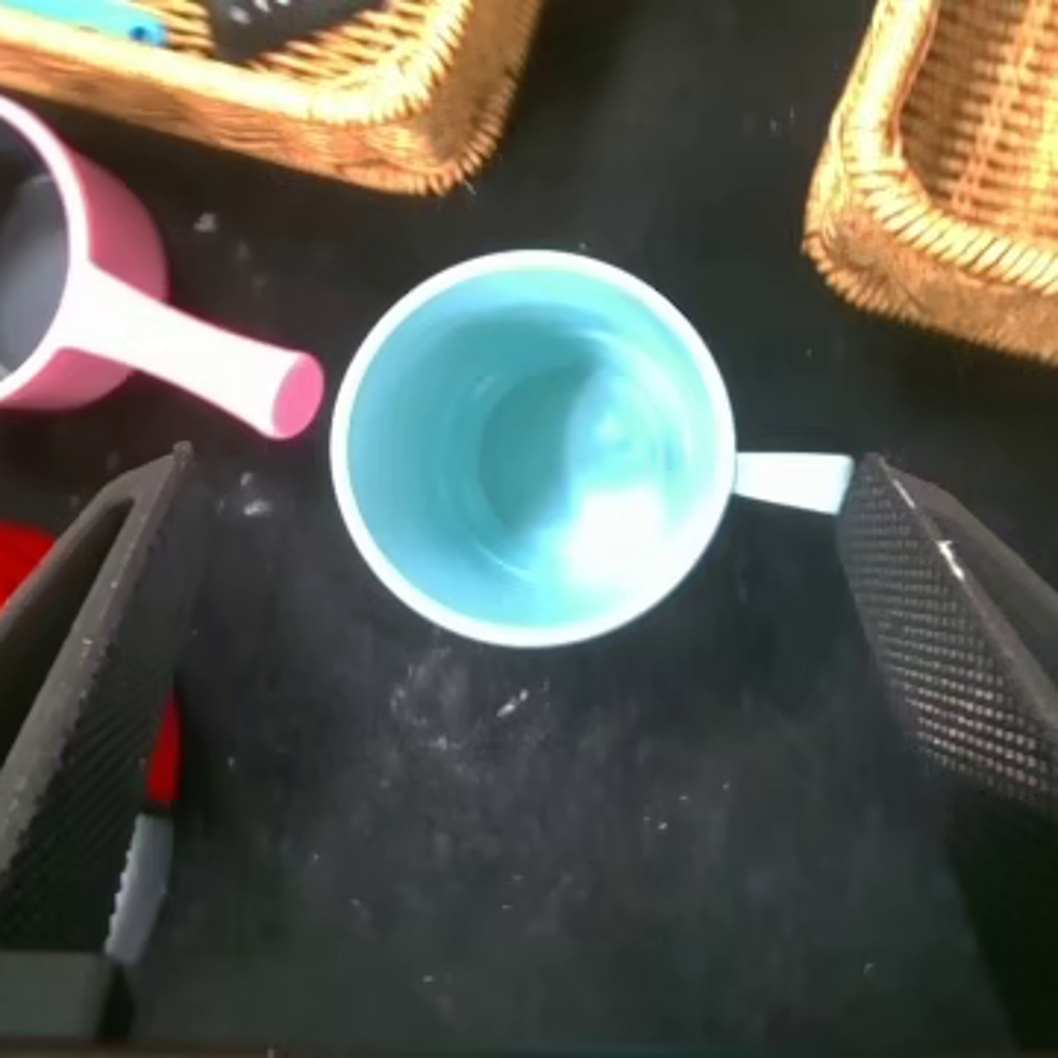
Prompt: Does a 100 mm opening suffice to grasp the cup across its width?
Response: yes

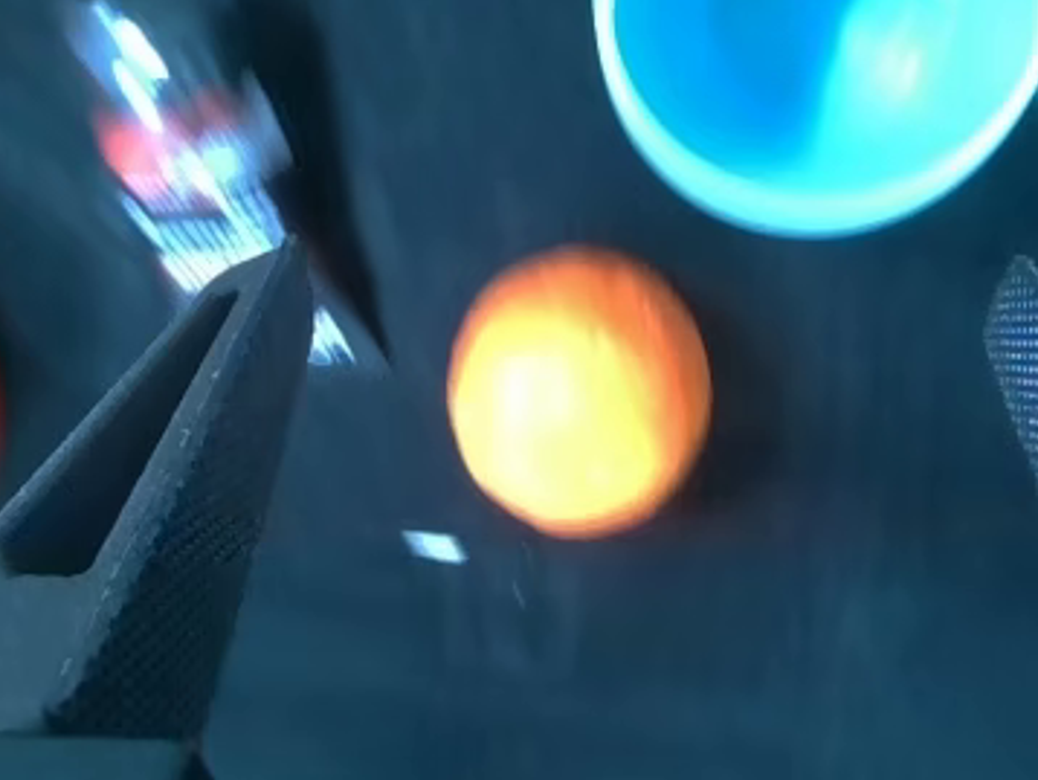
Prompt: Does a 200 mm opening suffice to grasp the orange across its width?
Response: yes

